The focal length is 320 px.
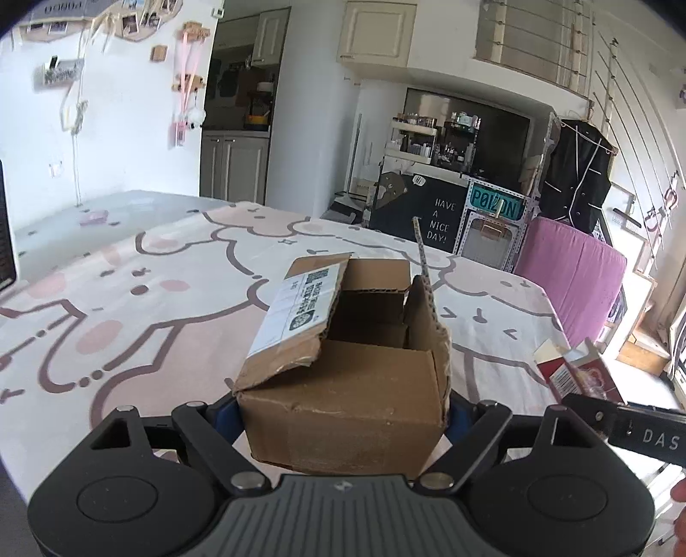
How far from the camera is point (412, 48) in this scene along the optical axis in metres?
1.428

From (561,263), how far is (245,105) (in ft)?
9.144

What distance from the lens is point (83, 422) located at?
6.96 inches

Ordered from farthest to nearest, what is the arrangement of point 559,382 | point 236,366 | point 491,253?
1. point 491,253
2. point 236,366
3. point 559,382

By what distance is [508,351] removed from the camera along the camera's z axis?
0.352m

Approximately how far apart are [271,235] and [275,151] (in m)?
1.881

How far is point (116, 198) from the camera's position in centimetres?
73.8

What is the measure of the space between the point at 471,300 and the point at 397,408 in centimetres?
39.0

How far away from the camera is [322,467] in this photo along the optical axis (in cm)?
12.0

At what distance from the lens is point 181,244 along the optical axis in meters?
0.481

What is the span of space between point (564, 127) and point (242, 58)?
2727mm

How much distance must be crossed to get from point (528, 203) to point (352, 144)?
1.388 meters

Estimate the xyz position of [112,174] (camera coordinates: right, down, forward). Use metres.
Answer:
(-0.754, -0.452, 0.772)

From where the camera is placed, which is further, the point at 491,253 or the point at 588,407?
the point at 491,253

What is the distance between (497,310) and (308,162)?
1974mm

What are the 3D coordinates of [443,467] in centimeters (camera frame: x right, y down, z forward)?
(2.3, 3.6, 6.5)

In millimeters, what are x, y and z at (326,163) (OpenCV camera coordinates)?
(-116, -1064, 2122)

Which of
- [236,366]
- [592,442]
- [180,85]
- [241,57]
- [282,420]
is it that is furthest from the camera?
[241,57]

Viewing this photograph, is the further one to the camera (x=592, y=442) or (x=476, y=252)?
(x=476, y=252)

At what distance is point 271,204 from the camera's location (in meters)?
2.302

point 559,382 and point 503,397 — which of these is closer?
point 559,382

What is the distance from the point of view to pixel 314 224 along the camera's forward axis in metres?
0.660

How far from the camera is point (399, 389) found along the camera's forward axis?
11.6cm
